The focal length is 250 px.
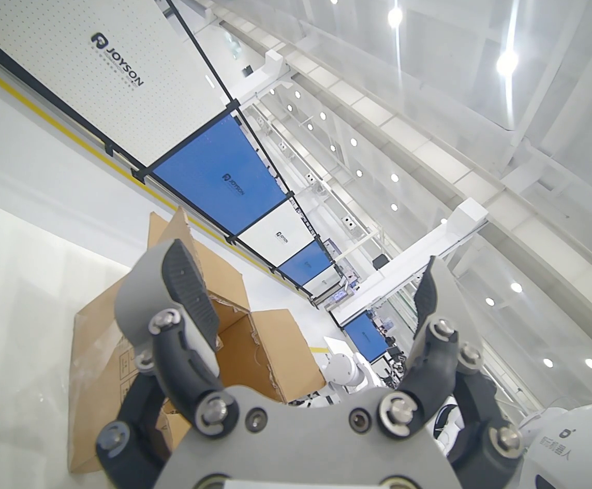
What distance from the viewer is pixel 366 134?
7.19 m

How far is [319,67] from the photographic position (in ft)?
24.30

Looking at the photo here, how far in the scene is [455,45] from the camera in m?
3.99

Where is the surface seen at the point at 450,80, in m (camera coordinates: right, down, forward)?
(2.991, -3.214, 4.487)

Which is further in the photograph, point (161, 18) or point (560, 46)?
point (560, 46)

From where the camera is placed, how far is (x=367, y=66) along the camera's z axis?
237.40 inches

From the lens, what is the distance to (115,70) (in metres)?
1.75

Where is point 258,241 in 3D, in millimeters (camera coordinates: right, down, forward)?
(-602, -56, 4053)

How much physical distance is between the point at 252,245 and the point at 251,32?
7.92 meters

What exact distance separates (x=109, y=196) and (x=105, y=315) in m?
1.84

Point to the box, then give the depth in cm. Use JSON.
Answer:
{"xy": [241, 335], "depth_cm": 61.0}

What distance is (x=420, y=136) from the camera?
5.81 meters

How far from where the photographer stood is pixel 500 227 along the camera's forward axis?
4.71m

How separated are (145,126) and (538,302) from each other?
7.83m

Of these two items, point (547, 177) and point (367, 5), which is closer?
point (547, 177)

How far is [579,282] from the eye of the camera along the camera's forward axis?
381.5 cm

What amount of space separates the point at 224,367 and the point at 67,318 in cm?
33.3
